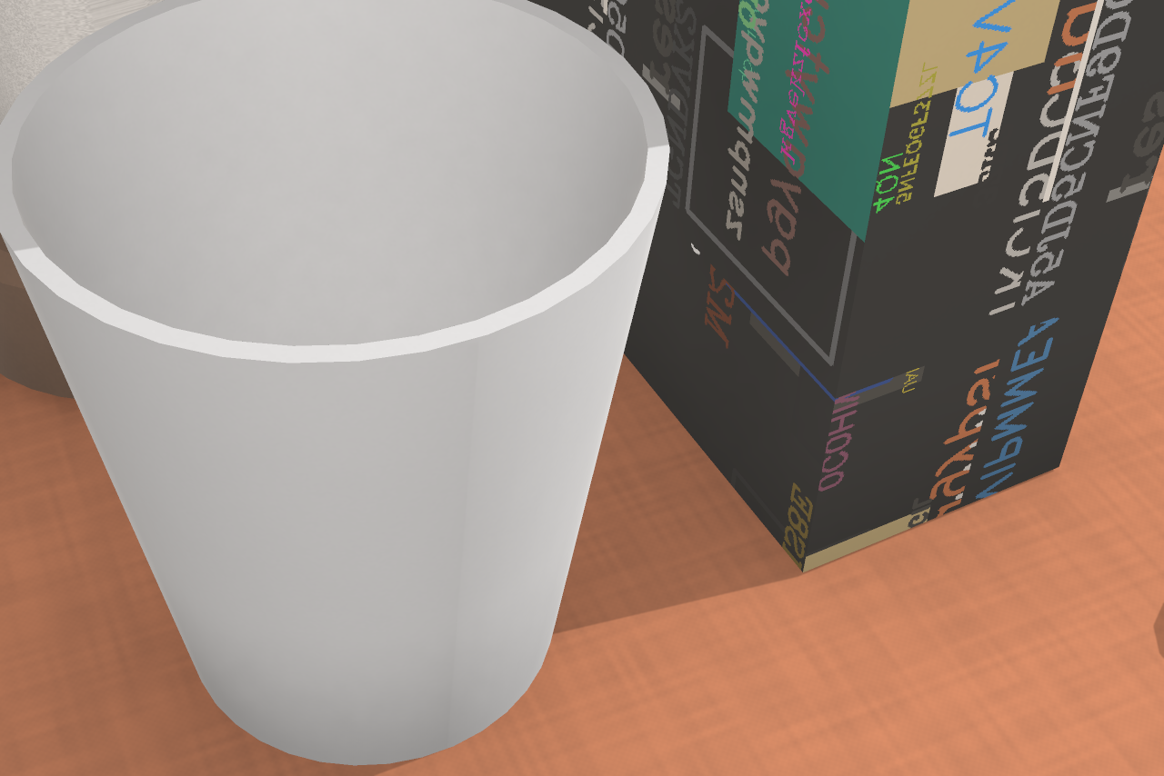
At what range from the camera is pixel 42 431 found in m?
0.330

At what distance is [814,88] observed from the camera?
0.839 feet

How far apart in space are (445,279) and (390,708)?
7.4 centimetres

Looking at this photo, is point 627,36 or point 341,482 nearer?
point 341,482

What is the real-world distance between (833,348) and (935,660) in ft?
0.204

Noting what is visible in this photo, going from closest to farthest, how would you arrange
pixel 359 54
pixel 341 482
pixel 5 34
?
pixel 341 482 → pixel 359 54 → pixel 5 34

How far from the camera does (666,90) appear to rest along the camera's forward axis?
299 millimetres

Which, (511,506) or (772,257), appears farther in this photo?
(772,257)

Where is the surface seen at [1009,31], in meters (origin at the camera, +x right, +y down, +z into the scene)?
(0.061, -0.051, 0.242)

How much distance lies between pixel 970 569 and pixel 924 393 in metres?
0.041

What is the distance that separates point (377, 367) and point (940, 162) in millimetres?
100

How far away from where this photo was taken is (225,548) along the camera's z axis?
231 millimetres

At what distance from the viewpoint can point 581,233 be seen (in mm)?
263

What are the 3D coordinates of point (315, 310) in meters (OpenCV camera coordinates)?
(-0.047, -0.014, 0.294)

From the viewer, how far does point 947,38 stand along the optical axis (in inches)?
9.31

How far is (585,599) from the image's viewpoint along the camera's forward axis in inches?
11.95

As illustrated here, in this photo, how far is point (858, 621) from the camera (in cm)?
30.2
